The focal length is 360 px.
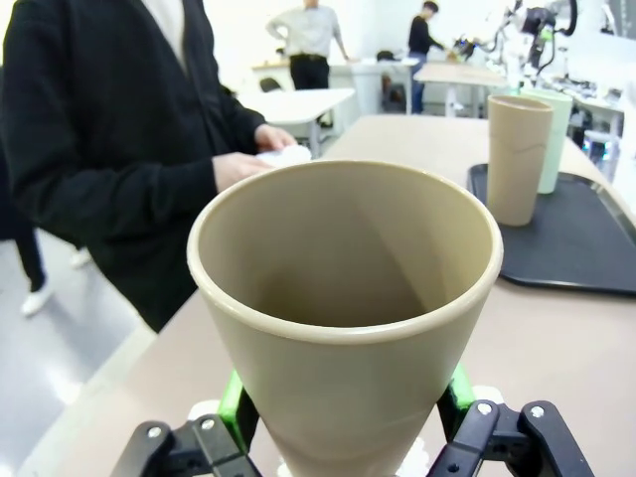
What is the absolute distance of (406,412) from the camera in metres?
0.08

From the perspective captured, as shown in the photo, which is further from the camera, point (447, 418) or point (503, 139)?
point (503, 139)

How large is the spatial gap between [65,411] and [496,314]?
62.94 inches

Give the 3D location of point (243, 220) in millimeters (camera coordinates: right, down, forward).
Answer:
(-22, -7, 107)

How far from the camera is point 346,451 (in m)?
0.09

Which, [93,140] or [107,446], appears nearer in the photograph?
[107,446]

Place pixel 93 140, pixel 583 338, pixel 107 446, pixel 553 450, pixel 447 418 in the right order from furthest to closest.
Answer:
pixel 93 140
pixel 583 338
pixel 107 446
pixel 447 418
pixel 553 450

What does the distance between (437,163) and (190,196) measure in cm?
44.4

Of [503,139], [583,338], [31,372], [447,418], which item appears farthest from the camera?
[31,372]

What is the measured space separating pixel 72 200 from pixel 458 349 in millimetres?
480

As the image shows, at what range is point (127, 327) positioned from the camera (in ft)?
5.12

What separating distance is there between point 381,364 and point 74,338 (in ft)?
6.36

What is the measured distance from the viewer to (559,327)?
0.28 meters

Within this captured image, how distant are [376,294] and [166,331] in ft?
0.89

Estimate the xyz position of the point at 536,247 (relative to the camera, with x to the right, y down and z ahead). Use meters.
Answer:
(0.267, 0.004, 0.387)

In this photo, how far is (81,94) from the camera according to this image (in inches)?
15.11

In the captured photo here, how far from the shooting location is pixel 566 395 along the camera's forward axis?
220mm

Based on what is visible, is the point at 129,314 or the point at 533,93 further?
the point at 129,314

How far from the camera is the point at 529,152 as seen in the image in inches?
14.59

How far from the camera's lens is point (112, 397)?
0.26 metres

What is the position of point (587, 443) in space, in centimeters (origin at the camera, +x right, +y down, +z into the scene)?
(19.7, 14.4, 18.0)

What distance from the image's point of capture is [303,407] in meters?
0.08

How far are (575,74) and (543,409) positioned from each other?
2636 millimetres
